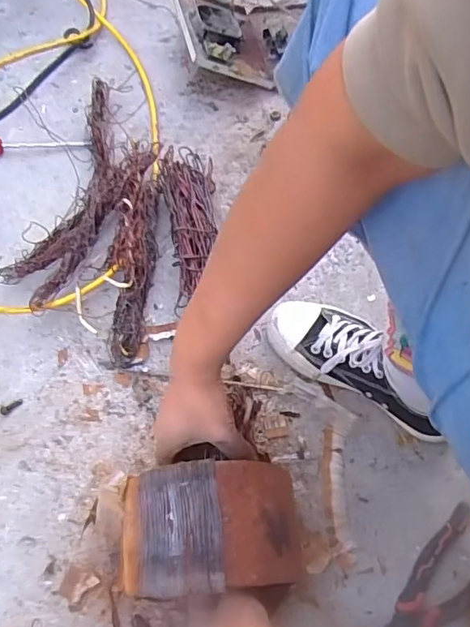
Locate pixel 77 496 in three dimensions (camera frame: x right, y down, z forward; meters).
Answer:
(-0.172, 0.200, 0.532)

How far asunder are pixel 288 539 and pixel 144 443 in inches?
8.76

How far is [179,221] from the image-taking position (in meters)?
0.643

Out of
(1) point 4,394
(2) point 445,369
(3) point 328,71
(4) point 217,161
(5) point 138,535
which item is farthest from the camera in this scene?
(4) point 217,161

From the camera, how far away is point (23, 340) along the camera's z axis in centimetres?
61.4

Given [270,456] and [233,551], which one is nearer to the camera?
[233,551]

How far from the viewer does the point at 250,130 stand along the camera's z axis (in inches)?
32.81

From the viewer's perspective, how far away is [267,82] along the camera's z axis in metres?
0.875

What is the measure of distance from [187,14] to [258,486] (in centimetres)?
77.7

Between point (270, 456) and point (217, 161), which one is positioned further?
point (217, 161)

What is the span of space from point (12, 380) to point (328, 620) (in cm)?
43.9

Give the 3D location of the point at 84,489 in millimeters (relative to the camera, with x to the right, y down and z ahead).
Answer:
(-166, 194, 537)

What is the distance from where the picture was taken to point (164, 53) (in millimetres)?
915

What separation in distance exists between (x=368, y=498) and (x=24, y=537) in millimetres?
373

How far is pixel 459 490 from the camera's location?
568 mm

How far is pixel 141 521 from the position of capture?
406mm

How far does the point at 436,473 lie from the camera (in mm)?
574

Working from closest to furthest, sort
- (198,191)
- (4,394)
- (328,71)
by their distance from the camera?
(328,71)
(4,394)
(198,191)

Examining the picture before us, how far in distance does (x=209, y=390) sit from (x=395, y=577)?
30.1cm

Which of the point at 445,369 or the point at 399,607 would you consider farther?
the point at 399,607

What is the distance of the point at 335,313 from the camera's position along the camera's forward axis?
24.87 inches

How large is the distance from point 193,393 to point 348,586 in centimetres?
27.9

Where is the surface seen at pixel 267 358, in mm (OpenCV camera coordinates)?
(40, 57, 630)
